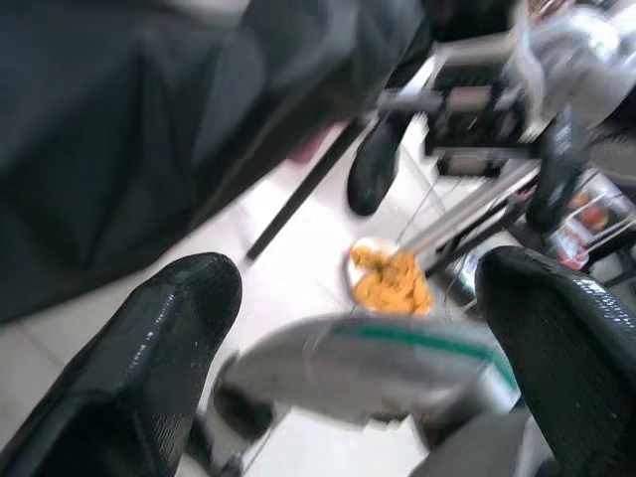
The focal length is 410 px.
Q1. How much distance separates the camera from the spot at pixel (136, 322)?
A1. 6.7 cm

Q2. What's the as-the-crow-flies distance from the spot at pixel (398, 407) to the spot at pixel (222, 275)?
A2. 23.1 cm

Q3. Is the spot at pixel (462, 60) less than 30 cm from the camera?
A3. yes

